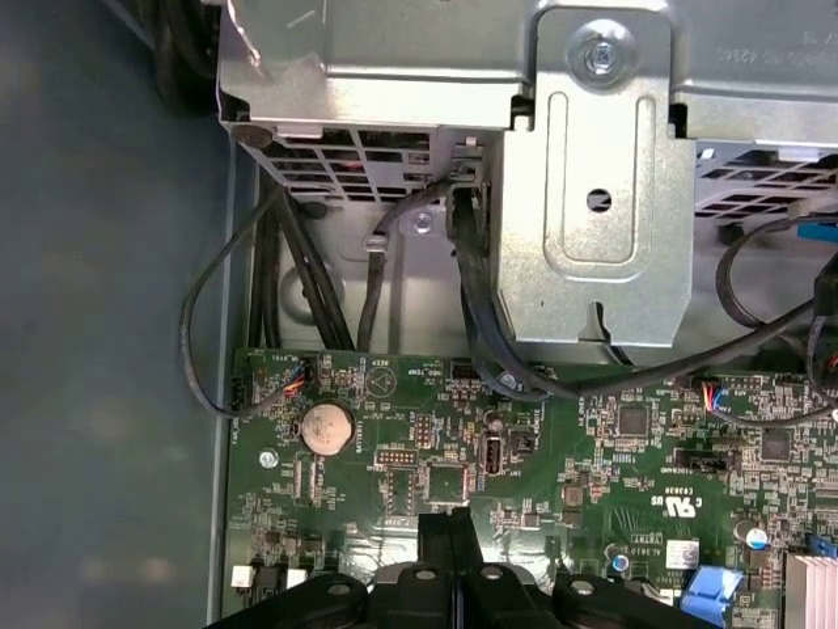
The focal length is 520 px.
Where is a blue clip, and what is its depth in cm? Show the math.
Location: (709, 595)
Edges: (689, 584), (731, 599)
Span in the image = sqrt((731 - 689)**2 + (599 - 584)**2) = 45 px
Physical span ~ 1.8 cm
Depth = focal length * physical span / span in the image = 520 * 1.8 / 45 = 20.8 cm
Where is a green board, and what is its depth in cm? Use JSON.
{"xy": [592, 484], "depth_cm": 20.8}
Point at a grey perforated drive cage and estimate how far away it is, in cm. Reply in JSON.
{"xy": [616, 121], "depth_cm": 12.9}
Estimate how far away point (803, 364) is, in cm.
21.2
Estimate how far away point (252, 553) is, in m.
0.209
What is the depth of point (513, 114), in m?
0.133
